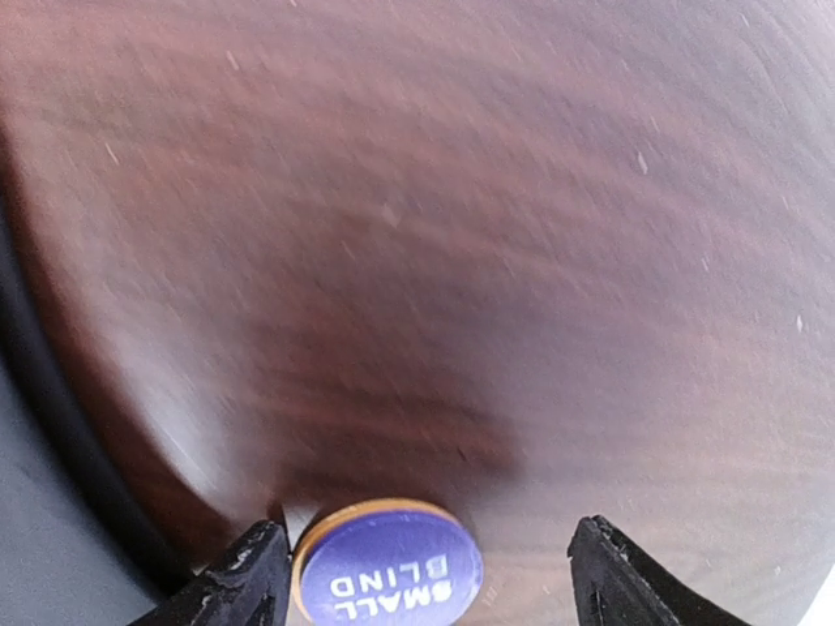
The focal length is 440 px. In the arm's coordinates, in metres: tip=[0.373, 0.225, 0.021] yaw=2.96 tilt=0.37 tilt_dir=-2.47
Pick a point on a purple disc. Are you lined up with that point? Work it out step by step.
Purple disc: at (405, 567)
Going straight down, the gripper lands at: (430, 548)
Error right in the picture ≈ -0.006 m
Error up in the picture ≈ -0.004 m
Picture right, in the arm's axes = (cos(yaw), sin(yaw)) = (cos(2.96), sin(2.96)) = (-0.984, 0.181)
Picture up, in the arm's axes = (-sin(yaw), cos(yaw)) = (-0.181, -0.984)
Move = error right × picture right + error up × picture up = -0.006 × (-0.984, 0.181) + (-0.004) × (-0.181, -0.984) = (0.007, 0.003) m
Target = tip + move = (0.373, 0.225) + (0.007, 0.003) = (0.380, 0.228) m
Distance to move = √(0.007² + 0.003²) = 0.008 m
Lined up (within 0.02 m)? 0.008 < 0.02, so yes
